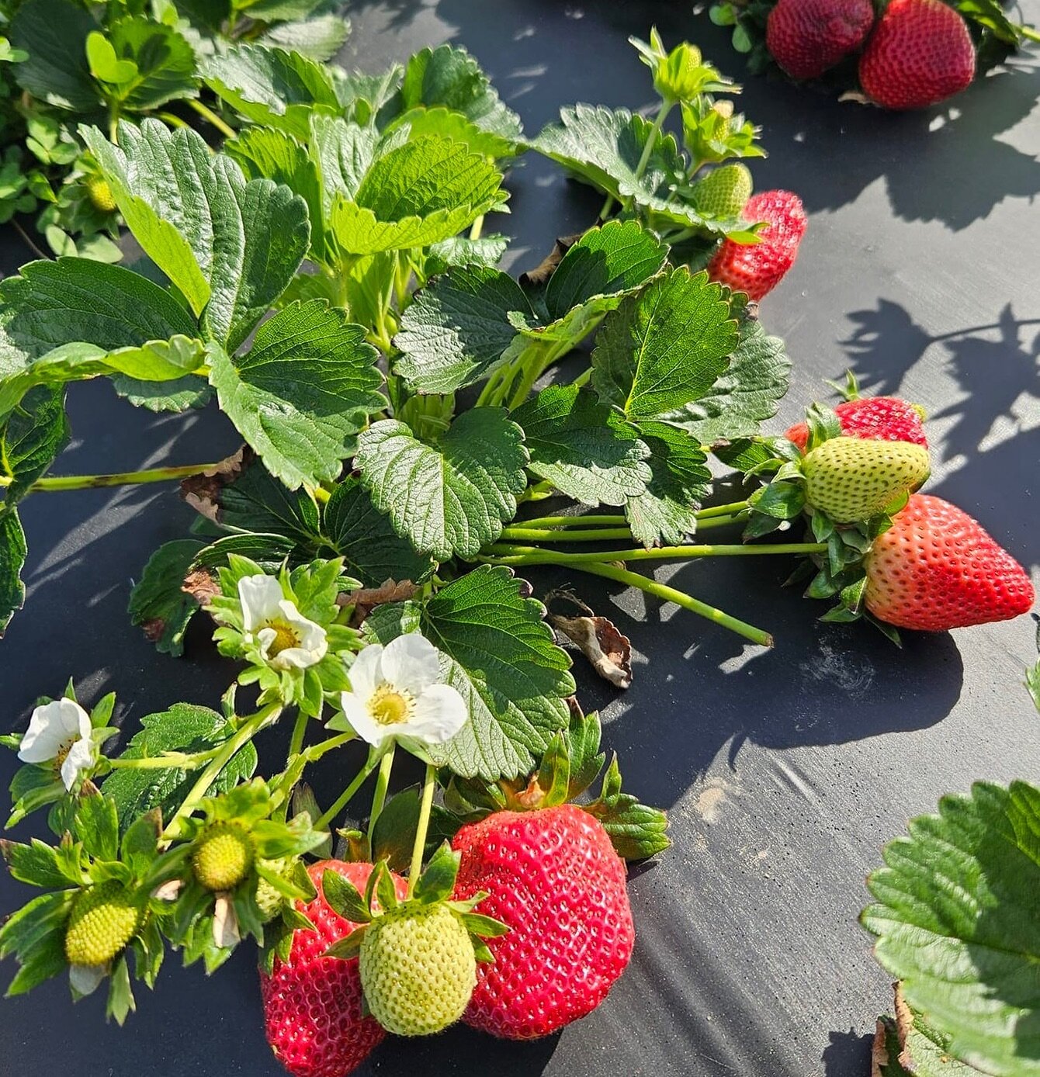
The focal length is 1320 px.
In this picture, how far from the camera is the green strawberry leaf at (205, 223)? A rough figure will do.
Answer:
28 cm
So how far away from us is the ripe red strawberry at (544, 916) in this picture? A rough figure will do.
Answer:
27 cm
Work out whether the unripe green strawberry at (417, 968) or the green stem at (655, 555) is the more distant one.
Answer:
The green stem
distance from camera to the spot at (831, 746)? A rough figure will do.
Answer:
33 cm
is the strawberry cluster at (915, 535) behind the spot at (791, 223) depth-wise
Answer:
Nope
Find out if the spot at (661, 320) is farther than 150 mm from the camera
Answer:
Yep
